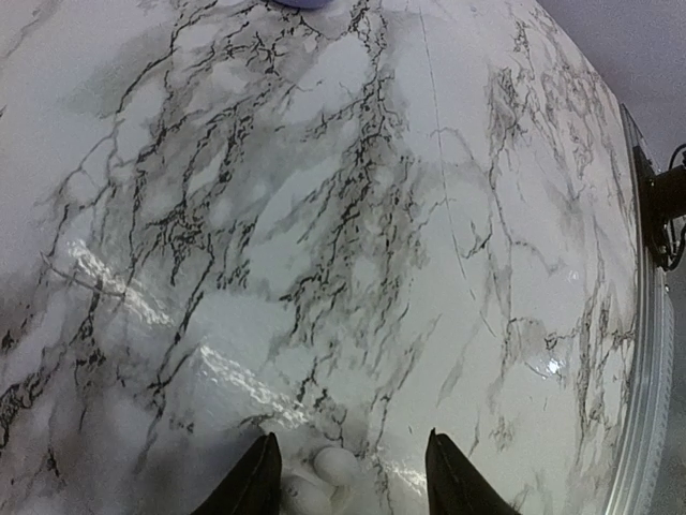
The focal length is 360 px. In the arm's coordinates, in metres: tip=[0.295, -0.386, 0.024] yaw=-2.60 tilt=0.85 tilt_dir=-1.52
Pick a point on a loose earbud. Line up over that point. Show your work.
Loose earbud: pixel (336, 468)
Going straight down, the gripper lands at: (332, 445)
Offset right in the image ≈ 0.001 m
Offset up in the image ≈ -0.008 m
Image right, in the arm's axes = (cos(yaw), sin(yaw)) = (cos(-2.60), sin(-2.60)) = (-0.857, -0.516)
Image up, in the arm's axes = (-sin(yaw), cos(yaw)) = (0.516, -0.857)
Move = offset right * image right + offset up * image up = 0.001 * (-0.857, -0.516) + (-0.008) * (0.516, -0.857) = (-0.005, 0.006) m
Target = tip + move = (0.295, -0.386) + (-0.005, 0.006) = (0.290, -0.380) m
Length of the move = sqrt((-0.005)^2 + 0.006^2) = 0.008 m
Lined up before moving (within 0.02 m)? 0.008 < 0.02, so yes
